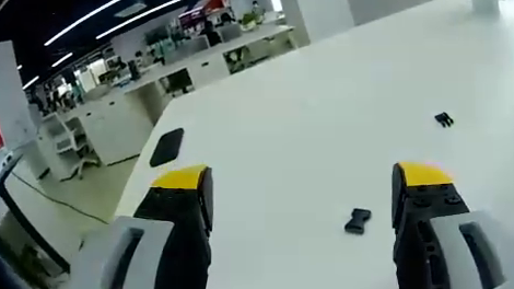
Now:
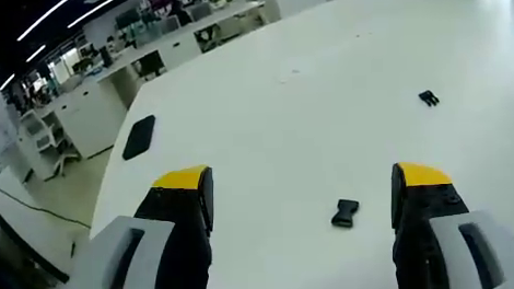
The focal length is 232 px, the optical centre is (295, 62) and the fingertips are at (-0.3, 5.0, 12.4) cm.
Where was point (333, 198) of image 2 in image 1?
[346, 208]
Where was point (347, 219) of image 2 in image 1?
[359, 226]
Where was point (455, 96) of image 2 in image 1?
[471, 118]
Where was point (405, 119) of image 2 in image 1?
[420, 139]
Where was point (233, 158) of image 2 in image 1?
[250, 170]
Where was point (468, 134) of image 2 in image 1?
[480, 152]
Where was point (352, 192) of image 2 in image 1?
[365, 202]
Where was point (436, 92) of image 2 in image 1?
[452, 114]
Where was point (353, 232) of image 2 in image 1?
[364, 238]
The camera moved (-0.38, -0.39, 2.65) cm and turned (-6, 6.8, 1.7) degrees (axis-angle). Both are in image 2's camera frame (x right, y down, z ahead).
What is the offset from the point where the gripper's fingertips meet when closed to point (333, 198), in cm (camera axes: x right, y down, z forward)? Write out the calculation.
Match in image 1: (346, 208)
Lens distortion: too large to triangulate
Depth ~ 20.0 cm
Right of the camera ~ 3.7 cm
Down from the camera ~ 13.5 cm
From the fingertips = (right, down, depth) - fingertips = (3.7, 13.5, 20.0) - (-0.3, 5.0, 12.4) = (4.0, 8.5, 7.6) cm
Between the fingers? no
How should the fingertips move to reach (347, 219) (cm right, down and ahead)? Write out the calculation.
Match in image 1: (359, 226)
Lens distortion: too large to triangulate
Depth ~ 17.0 cm
Right of the camera ~ 4.6 cm
Down from the camera ~ 14.1 cm
From the fingertips = (right, down, depth) - fingertips = (4.6, 14.1, 17.0) - (-0.3, 5.0, 12.4) = (4.9, 9.1, 4.6) cm
Between the fingers? no
